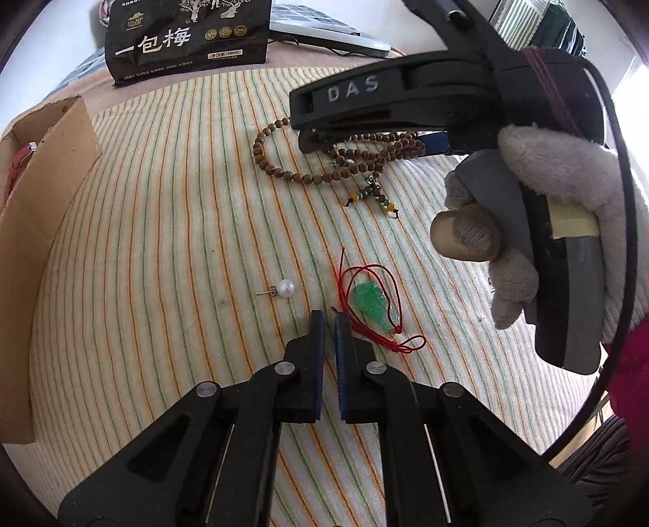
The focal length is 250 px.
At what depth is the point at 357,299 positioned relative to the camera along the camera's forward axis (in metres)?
0.130

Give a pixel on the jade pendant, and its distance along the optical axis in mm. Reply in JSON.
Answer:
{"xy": [373, 306], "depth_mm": 131}

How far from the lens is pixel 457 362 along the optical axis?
12.4 centimetres

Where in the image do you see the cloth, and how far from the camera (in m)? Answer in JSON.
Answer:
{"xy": [162, 243], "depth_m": 0.119}

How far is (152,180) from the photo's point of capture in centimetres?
13.5

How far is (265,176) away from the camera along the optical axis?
0.155 metres

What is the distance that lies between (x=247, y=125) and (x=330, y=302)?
6.02 inches

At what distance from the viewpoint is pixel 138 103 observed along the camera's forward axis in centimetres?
17.4

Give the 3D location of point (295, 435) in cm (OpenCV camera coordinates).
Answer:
(-1.4, 8.2, 9.2)

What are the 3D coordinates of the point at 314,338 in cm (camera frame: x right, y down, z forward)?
(-0.4, 3.3, 9.7)

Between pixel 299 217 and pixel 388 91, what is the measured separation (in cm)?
9.2

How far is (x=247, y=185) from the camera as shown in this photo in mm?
149

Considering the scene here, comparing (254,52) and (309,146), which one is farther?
(254,52)

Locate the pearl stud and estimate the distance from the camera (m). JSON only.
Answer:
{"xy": [284, 289], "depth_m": 0.121}

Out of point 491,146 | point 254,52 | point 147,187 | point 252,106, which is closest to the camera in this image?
point 491,146

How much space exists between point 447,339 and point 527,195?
0.306 ft

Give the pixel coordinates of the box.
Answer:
(37, 227)

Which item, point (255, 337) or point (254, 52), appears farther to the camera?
point (254, 52)

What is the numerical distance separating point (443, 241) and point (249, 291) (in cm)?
9.6

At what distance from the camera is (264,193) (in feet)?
0.488

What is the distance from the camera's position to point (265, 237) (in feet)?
0.443
